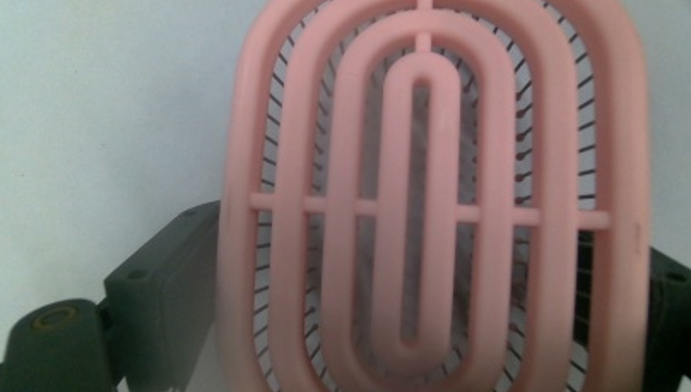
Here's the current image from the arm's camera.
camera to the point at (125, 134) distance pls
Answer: 10.9 centimetres
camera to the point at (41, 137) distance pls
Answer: 11.1 centimetres
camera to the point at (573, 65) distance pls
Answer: 6.5 centimetres
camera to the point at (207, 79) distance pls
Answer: 10.8 centimetres
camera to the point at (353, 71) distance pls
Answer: 7.0 centimetres
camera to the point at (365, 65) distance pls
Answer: 7.2 centimetres
